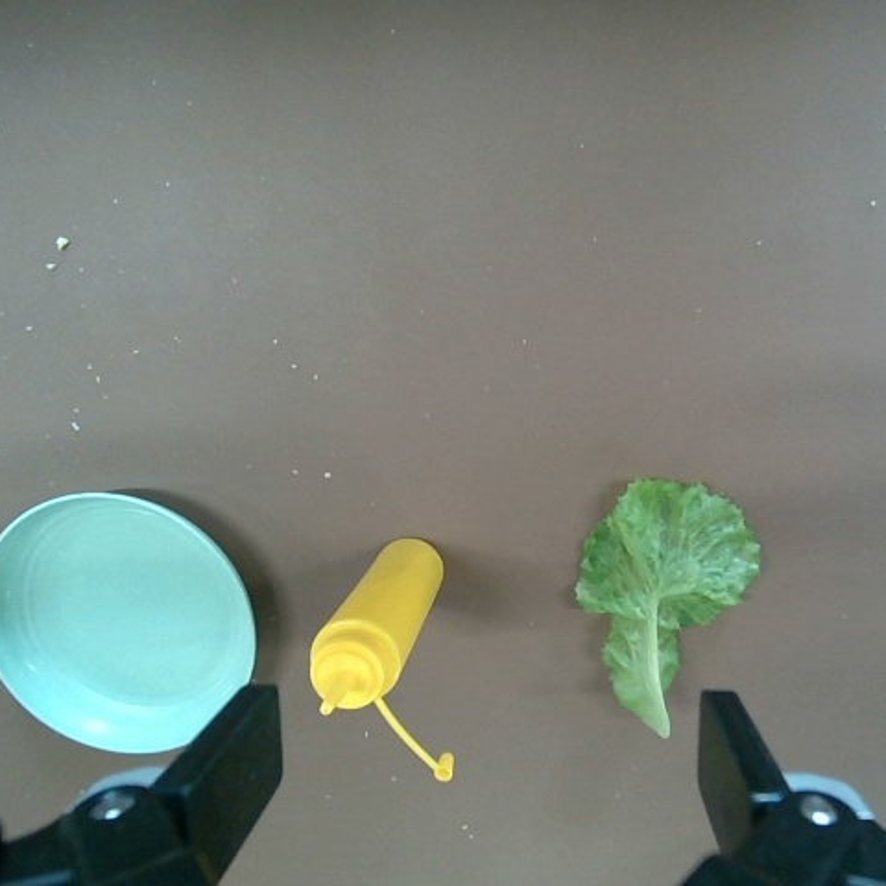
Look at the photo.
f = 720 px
Left of the end effector or right of it, where's the green lettuce leaf?
[A] left
[B] right
Answer:
B
Relative to the hand, does the yellow squeeze bottle fall on the left or right?
[A] right
[B] left
Answer:
B
How far ahead of the fingertips, along the gripper's axis, is the yellow squeeze bottle?
[A] 407 mm
[B] 183 mm
[C] 273 mm
[D] 608 mm
Answer:
B
how much further does the gripper need to advance to be level with the green lettuce leaf
[A] 499 mm
[B] 305 mm
Answer:
B
